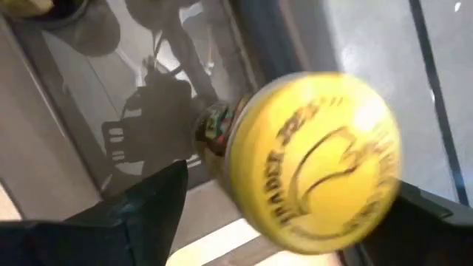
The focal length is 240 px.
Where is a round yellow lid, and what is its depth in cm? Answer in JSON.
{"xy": [318, 154], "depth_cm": 6.2}
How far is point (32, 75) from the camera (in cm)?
13.5
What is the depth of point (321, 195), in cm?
6.3
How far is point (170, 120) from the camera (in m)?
0.158
